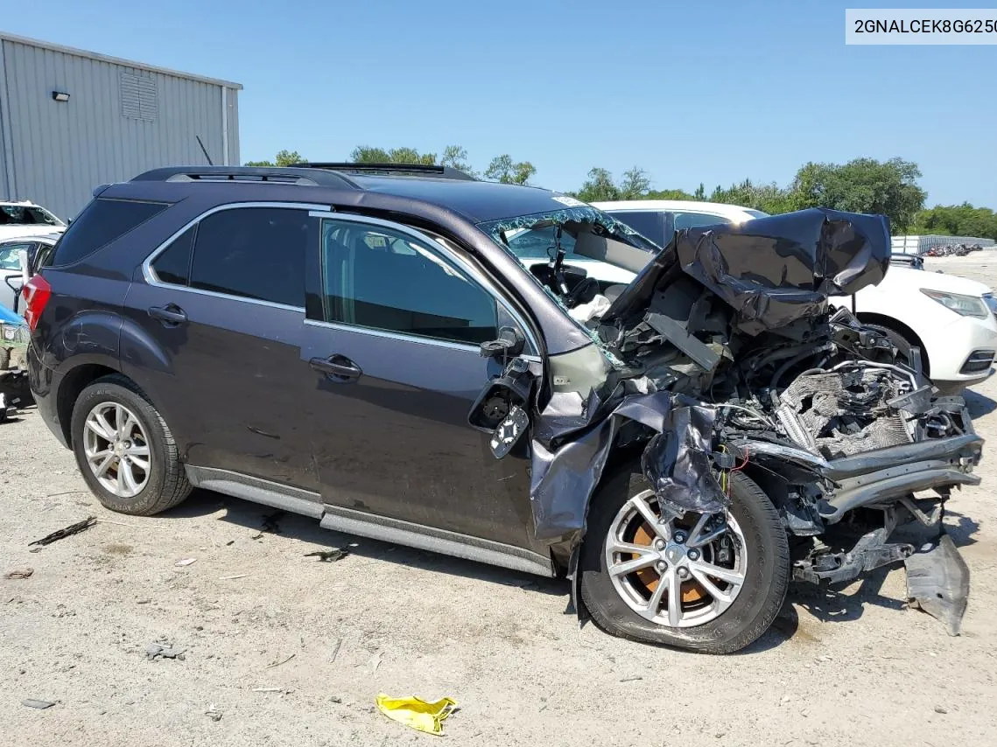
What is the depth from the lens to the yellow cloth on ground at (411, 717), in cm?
337.1
